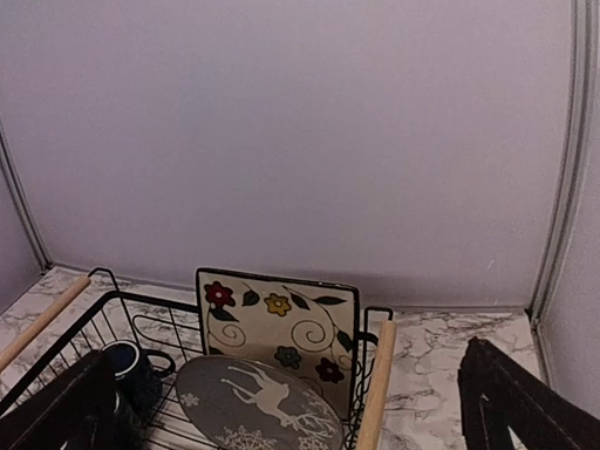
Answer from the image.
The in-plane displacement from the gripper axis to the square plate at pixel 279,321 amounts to 0.001 metres to the left and 0.293 metres down.
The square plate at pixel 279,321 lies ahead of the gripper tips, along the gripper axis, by 0.292 metres.
